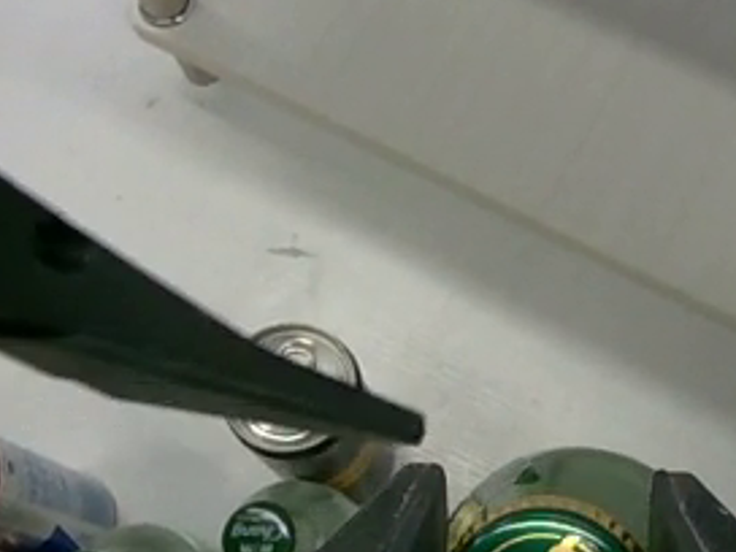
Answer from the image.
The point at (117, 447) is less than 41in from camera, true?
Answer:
Yes.
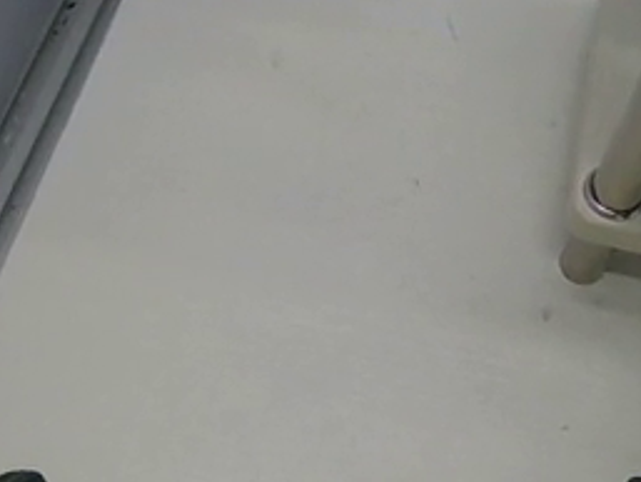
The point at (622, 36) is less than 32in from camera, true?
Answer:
Yes.
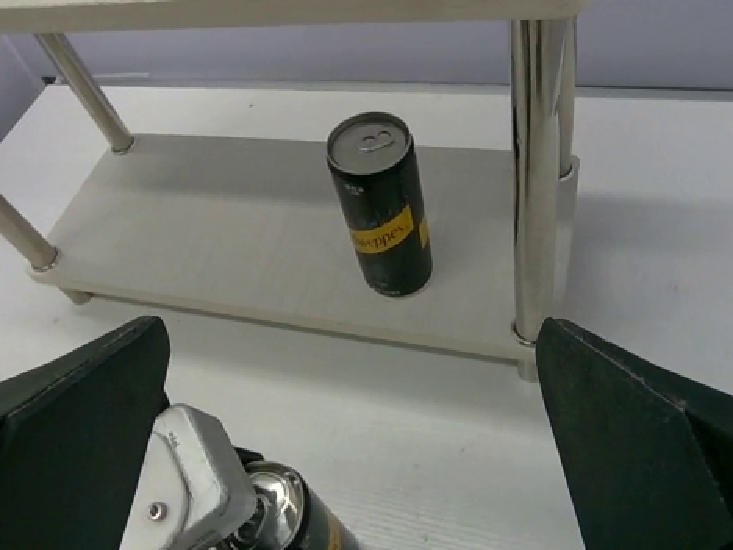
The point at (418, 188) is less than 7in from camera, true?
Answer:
No.
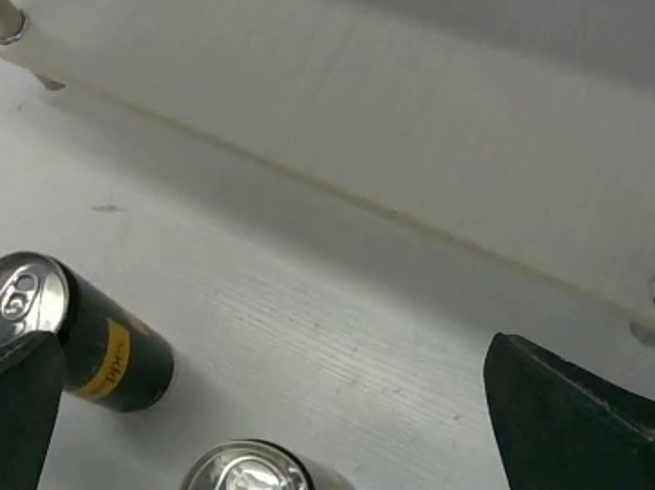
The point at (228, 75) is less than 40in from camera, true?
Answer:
Yes.
